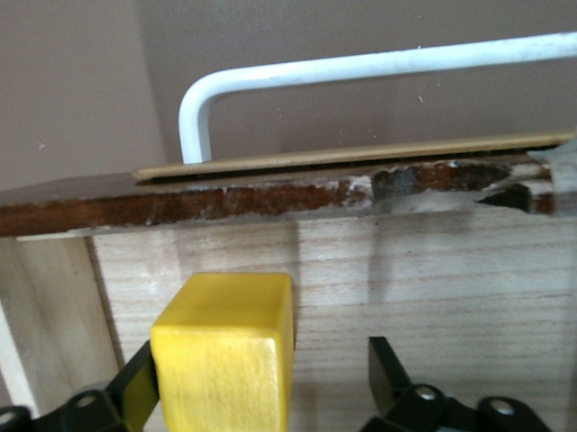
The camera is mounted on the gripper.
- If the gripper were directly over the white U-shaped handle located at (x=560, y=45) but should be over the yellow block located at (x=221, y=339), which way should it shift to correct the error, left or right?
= left
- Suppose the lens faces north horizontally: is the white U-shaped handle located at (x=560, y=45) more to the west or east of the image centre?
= east
